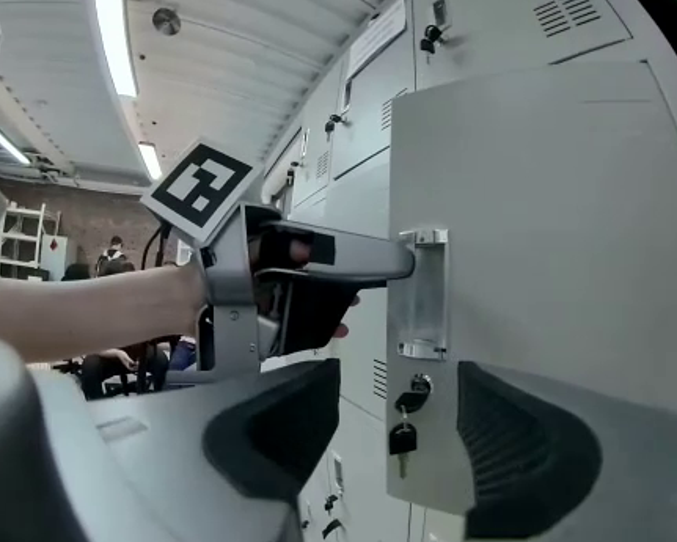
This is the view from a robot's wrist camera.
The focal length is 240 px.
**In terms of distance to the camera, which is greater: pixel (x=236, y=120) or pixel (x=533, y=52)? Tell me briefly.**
My answer is pixel (x=236, y=120).

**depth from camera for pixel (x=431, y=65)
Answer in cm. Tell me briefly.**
Pixel (x=431, y=65) sits about 26.4 centimeters away.

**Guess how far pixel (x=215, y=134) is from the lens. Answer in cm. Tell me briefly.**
It's about 273.2 centimeters away.

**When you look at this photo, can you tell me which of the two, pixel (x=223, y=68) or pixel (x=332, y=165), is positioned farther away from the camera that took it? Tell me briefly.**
Farther: pixel (x=223, y=68)

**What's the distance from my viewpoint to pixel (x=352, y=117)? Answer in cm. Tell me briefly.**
The depth is 46.9 centimeters.

